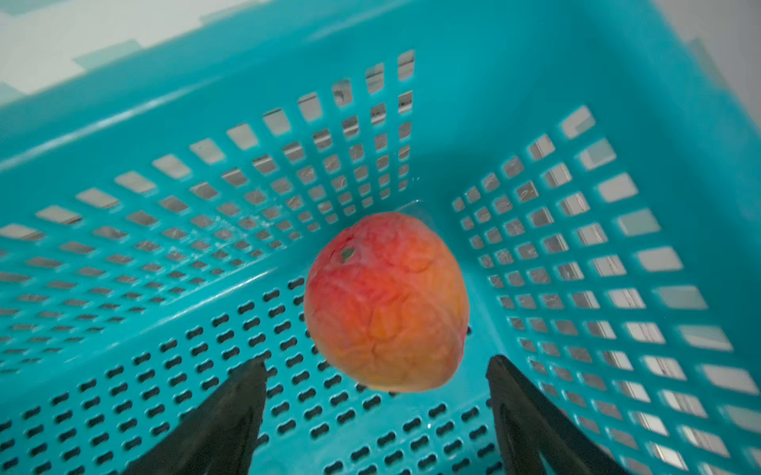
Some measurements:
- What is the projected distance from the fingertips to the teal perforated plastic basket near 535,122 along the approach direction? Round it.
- 0.04 meters.
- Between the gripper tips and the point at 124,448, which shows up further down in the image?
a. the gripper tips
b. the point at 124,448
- b.
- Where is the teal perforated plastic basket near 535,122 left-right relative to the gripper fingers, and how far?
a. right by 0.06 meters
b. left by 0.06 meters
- a.
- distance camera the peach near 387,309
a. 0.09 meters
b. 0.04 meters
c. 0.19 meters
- a.
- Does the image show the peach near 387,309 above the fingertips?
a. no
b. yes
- b.
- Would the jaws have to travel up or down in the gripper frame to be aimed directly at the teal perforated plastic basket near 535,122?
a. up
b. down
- a.
